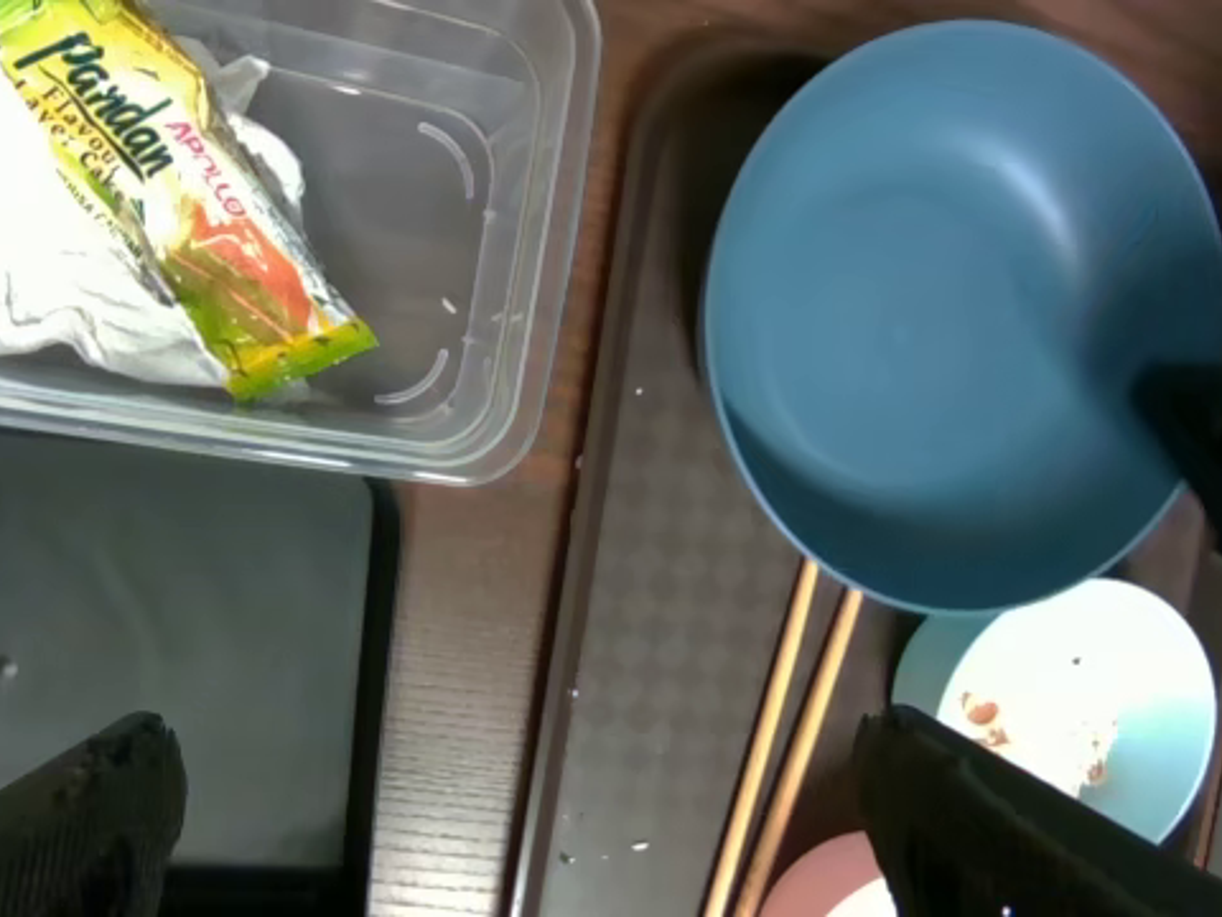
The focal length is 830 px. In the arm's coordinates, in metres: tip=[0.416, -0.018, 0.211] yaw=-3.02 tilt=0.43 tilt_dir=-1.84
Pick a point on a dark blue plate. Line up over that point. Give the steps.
Dark blue plate: at (968, 258)
Spot straight below the gripper: (410, 513)
Offset right in the picture ≈ 0.221 m
Offset up in the picture ≈ 0.100 m
Picture right, in the arm's axes = (cos(yaw), sin(yaw)) = (cos(-3.02), sin(-3.02)) = (-0.993, -0.121)
Picture up, in the arm's axes = (-sin(yaw), cos(yaw)) = (0.121, -0.993)
Move = offset right · picture right + offset up · picture up = 0.221 · (-0.993, -0.121) + 0.100 · (0.121, -0.993) = (-0.207, -0.126) m
Goal = tip + move = (0.416, -0.018) + (-0.207, -0.126) = (0.209, -0.144) m
Length of the move = √((-0.207)² + (-0.126)²) = 0.242 m
Lined up before the move (within 0.02 m)? 0.242 ≥ 0.02, so no
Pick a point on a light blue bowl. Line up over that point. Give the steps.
Light blue bowl: at (1103, 632)
Spot straight below the gripper: (410, 513)
Offset right in the picture ≈ 0.272 m
Offset up in the picture ≈ -0.048 m
Picture right, in the arm's axes = (cos(yaw), sin(yaw)) = (cos(-3.02), sin(-3.02)) = (-0.993, -0.121)
Picture up, in the arm's axes = (-sin(yaw), cos(yaw)) = (0.121, -0.993)
Move = offset right · picture right + offset up · picture up = 0.272 · (-0.993, -0.121) + (-0.048) · (0.121, -0.993) = (-0.276, 0.015) m
Goal = tip + move = (0.416, -0.018) + (-0.276, 0.015) = (0.140, -0.003) m
Length of the move = √((-0.276)² + 0.015²) = 0.276 m
Lined up before the move (within 0.02 m)? 0.276 ≥ 0.02, so no
